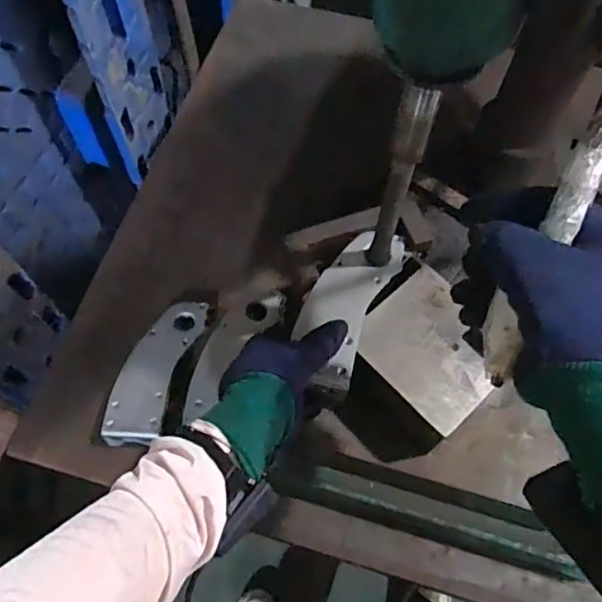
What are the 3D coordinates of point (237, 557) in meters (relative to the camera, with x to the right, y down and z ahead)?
(-0.135, 0.549, 1.216)

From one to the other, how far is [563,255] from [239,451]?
0.269m

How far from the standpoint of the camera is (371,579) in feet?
4.069

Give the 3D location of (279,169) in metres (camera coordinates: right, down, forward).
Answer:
(-0.029, -0.184, 0.794)

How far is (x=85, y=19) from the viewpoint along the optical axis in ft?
2.469

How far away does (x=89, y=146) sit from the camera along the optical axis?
1.034m

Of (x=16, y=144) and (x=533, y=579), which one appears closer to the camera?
(x=533, y=579)

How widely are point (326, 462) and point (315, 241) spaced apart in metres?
0.224

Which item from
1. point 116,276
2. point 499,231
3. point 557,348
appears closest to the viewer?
point 557,348

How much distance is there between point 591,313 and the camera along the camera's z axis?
261 mm

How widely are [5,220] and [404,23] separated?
808 mm

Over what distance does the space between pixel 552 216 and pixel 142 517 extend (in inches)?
12.41

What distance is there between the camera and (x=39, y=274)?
1031 mm

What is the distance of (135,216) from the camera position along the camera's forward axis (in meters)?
0.766

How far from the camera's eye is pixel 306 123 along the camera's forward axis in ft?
2.663

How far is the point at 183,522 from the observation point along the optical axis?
0.396 meters

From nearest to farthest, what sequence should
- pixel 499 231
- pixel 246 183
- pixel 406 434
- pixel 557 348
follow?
pixel 557 348
pixel 499 231
pixel 406 434
pixel 246 183

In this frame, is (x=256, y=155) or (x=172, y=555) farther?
(x=256, y=155)

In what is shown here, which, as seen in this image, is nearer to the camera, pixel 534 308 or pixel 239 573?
pixel 534 308

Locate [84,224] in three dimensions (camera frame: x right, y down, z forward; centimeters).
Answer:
(-42.0, -14.8, 110.2)

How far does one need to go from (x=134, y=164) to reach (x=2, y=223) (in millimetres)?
237

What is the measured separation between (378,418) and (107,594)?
0.293m

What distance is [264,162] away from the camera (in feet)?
2.620
